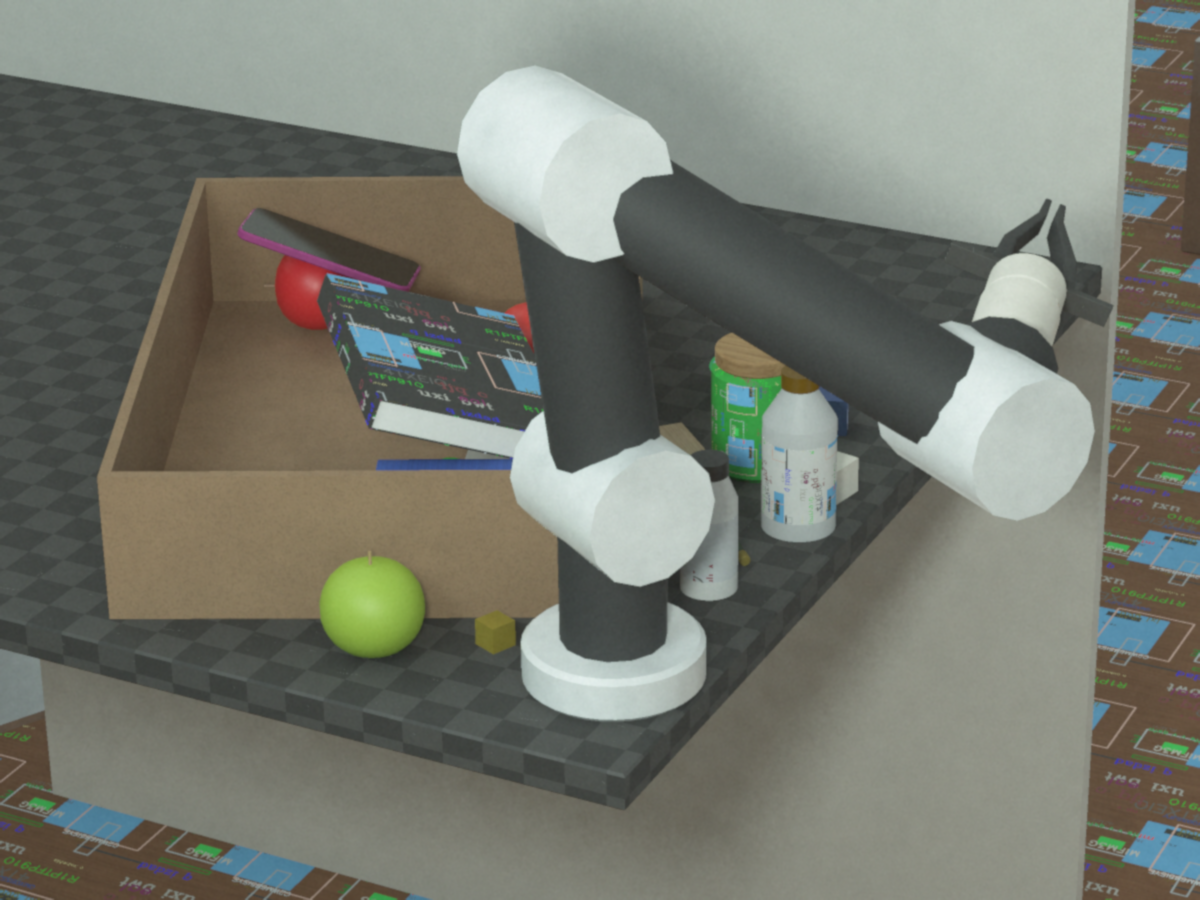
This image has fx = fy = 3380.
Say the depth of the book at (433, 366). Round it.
2.6 metres
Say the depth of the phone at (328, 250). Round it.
3.0 metres
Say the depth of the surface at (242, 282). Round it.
3.1 metres
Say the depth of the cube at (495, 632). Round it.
2.5 metres
